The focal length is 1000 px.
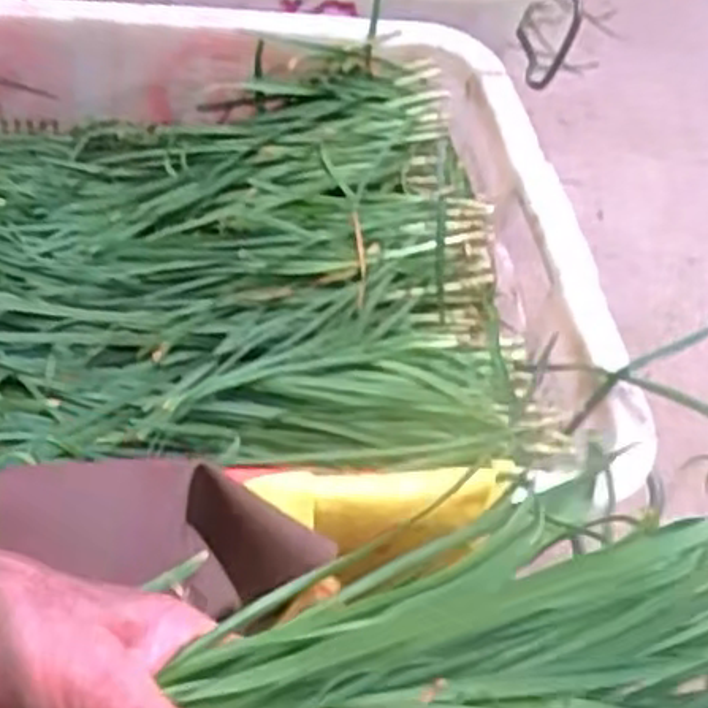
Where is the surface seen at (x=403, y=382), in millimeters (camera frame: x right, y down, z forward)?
(33, 21, 711)

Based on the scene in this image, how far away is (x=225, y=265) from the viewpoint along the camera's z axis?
73.6 cm

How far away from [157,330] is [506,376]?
0.827ft

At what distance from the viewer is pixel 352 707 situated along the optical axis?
0.335 meters

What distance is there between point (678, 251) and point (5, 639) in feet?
3.851

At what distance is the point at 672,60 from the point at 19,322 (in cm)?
126.8

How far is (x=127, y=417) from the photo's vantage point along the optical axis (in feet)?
2.171

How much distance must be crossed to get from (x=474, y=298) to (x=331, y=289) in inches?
4.42

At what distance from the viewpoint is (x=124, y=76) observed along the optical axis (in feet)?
2.719

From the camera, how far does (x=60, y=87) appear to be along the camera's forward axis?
82.1 cm

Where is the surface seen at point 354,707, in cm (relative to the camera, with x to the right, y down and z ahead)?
(-0.1, 11.9, 33.5)

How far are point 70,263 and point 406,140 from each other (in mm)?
298

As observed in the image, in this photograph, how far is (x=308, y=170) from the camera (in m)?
0.830

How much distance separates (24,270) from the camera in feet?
2.412

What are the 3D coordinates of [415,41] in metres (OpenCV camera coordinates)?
(0.050, -0.264, 0.871)

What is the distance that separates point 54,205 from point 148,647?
521 millimetres

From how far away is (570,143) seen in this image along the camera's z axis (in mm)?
1427

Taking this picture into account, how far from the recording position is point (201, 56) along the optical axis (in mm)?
825
